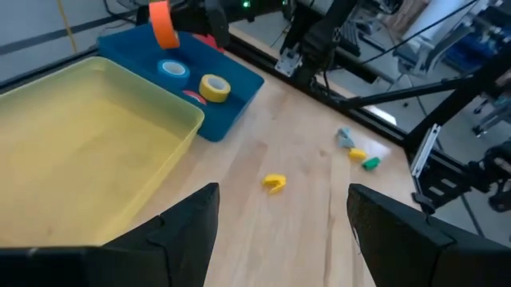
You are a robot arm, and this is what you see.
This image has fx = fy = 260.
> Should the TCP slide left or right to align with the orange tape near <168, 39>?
left
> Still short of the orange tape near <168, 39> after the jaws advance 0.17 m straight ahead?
yes
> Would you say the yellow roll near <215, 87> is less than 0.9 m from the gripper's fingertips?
yes
